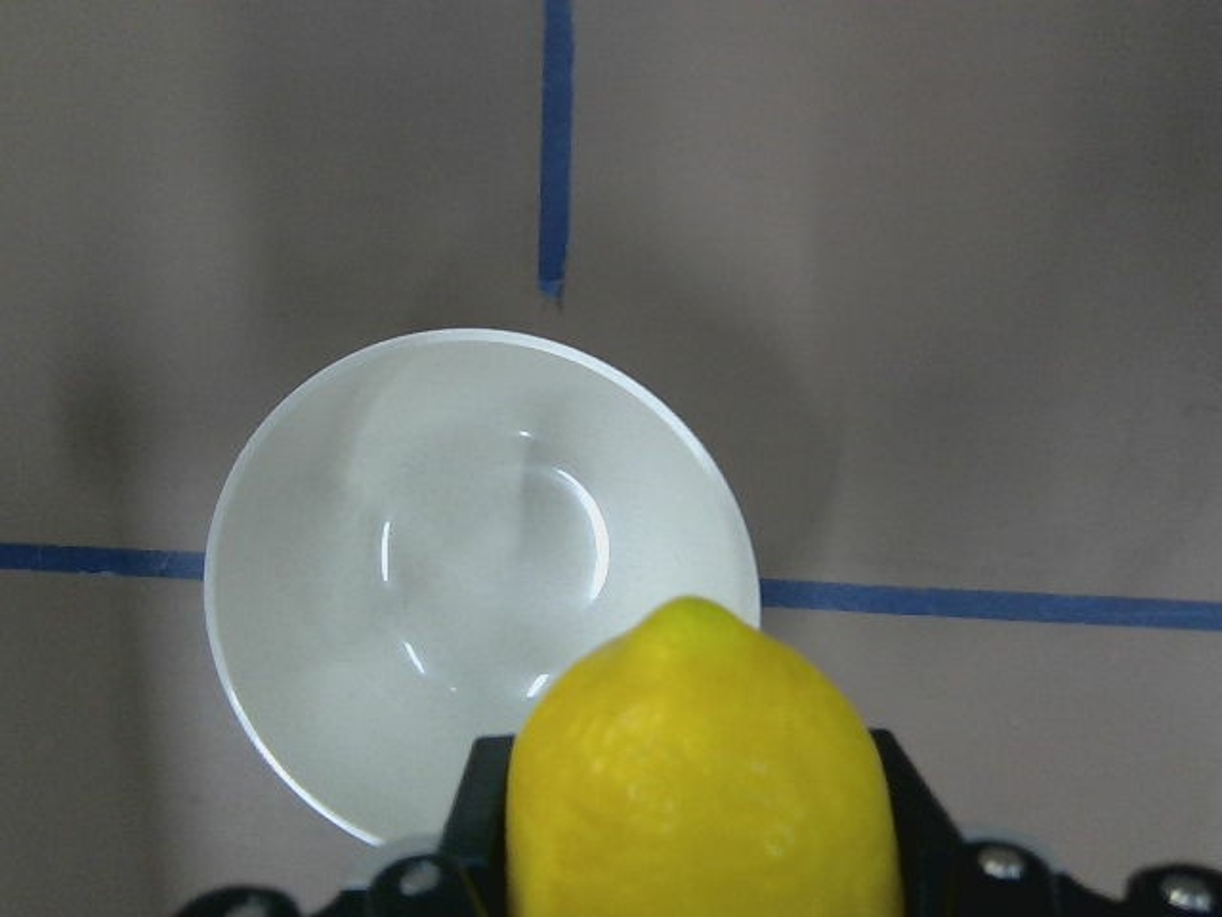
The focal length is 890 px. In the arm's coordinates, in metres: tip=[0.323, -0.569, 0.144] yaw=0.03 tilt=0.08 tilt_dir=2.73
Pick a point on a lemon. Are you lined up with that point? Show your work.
Lemon: at (697, 774)
Going straight down, the gripper lands at: (683, 593)
Error right in the image ~ 0.004 m
Error up in the image ~ 0.018 m (measured in the arm's xy plane; from this camera angle, the point appears below the landing spot)
Image right, in the arm's axes = (cos(yaw), sin(yaw)) = (cos(0.03), sin(0.03)) = (1.000, 0.030)
Image up, in the arm's axes = (-sin(yaw), cos(yaw)) = (-0.030, 1.000)
Move = error right * image right + error up * image up = 0.004 * (1.000, 0.030) + 0.018 * (-0.030, 1.000) = (0.003, 0.018) m
Goal = tip + move = (0.323, -0.569) + (0.003, 0.018) = (0.326, -0.551) m
Distance to move = sqrt(0.003**2 + 0.018**2) = 0.018 m
Lined up (within 0.02 m)? 0.018 < 0.02, so yes
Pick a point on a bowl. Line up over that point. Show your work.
Bowl: at (468, 505)
Going straight down, the gripper lands at: (683, 593)
Error right in the image ~ -0.072 m
Error up in the image ~ 0.032 m
Image right, in the arm's axes = (cos(yaw), sin(yaw)) = (cos(0.03), sin(0.03)) = (1.000, 0.030)
Image up, in the arm's axes = (-sin(yaw), cos(yaw)) = (-0.030, 1.000)
Move = error right * image right + error up * image up = -0.072 * (1.000, 0.030) + 0.032 * (-0.030, 1.000) = (-0.073, 0.030) m
Goal = tip + move = (0.323, -0.569) + (-0.073, 0.030) = (0.250, -0.539) m
Distance to move = sqrt((-0.073)**2 + 0.030**2) = 0.079 m
Lined up to begin with (within 0.02 m)? 0.079 >= 0.02, so no
